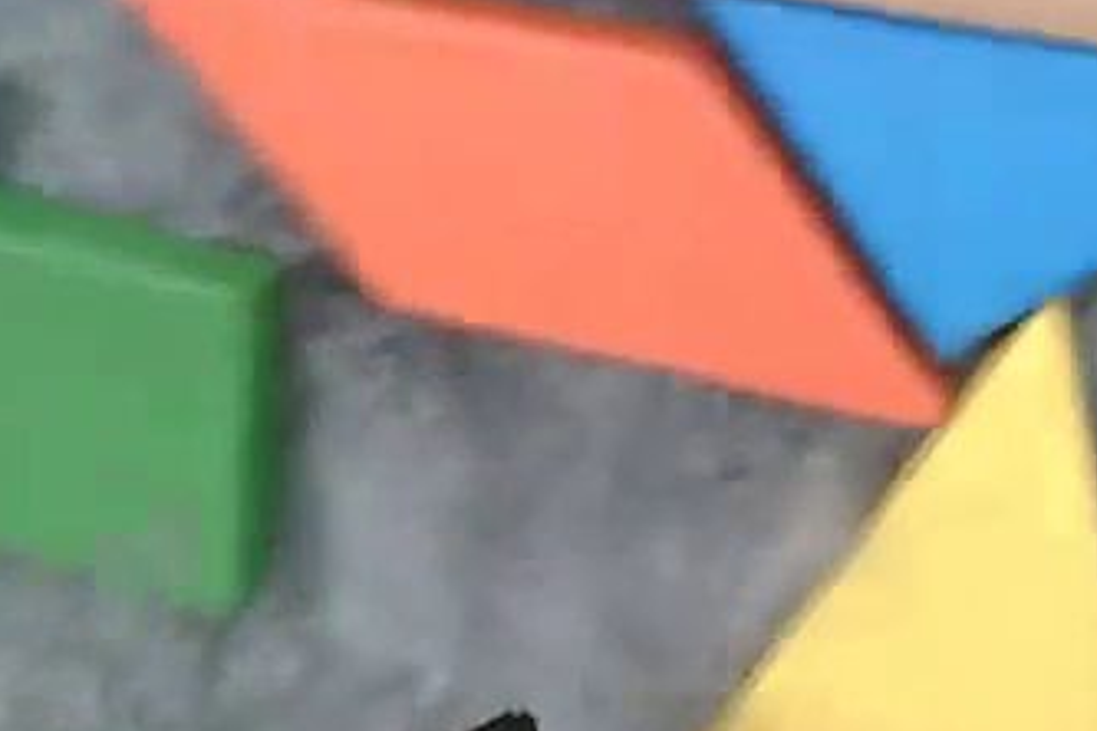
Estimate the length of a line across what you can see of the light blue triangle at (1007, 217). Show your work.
True size ~ 2.2 cm
Edges: (989, 327), (1036, 41)
Apparent size = sqrt((1036 - 989)**2 + (327 - 41)**2) = 290 px
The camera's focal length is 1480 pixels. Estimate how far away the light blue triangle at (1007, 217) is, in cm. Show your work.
Depth = focal length * true size / apparent size = 1480 * 2.2 / 290 = 11.2 cm
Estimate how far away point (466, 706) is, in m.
0.16
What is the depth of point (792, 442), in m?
0.14
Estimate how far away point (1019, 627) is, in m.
0.13
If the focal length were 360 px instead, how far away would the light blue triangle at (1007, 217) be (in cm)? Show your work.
Depth = focal length * true size / apparent size = 360 * 2.2 / 290 = 2.7 cm
